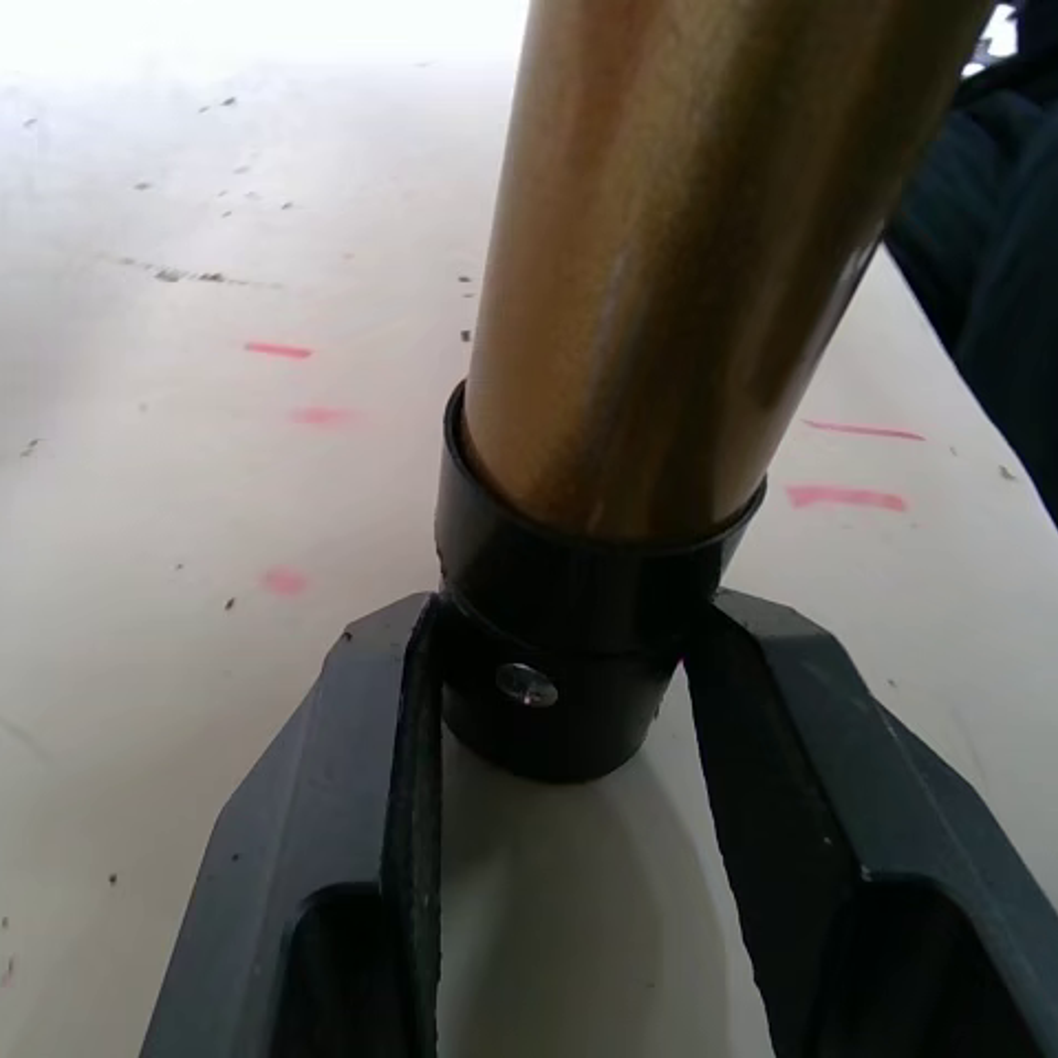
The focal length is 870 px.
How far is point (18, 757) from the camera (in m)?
0.093
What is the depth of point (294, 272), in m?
0.174
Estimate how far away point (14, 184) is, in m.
0.180
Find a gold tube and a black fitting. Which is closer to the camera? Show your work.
Gold tube: pixel (710, 153), depth: about 5.4 cm
Black fitting: pixel (563, 629), depth: about 8.0 cm
Compare the depths: 5.4 < 8.0
Closer to the camera: gold tube
